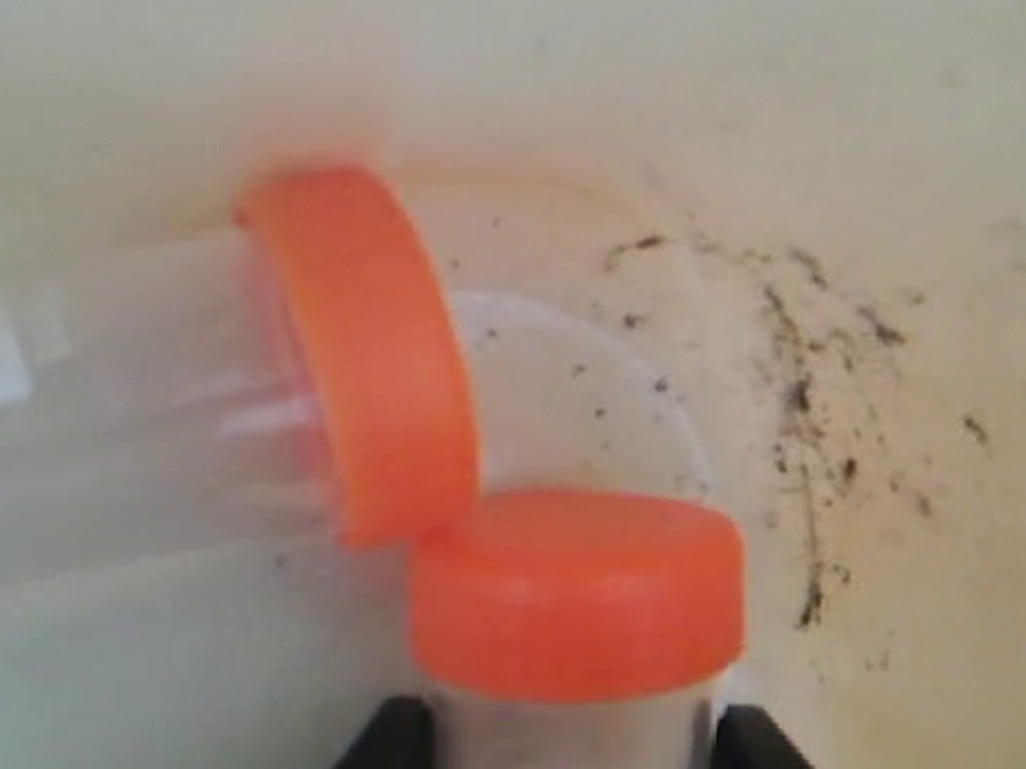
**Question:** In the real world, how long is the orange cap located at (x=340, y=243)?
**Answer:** 33 millimeters.

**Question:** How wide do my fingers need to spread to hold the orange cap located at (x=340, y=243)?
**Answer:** 13 millimeters.

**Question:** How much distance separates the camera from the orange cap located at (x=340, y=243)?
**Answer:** 95 millimeters.

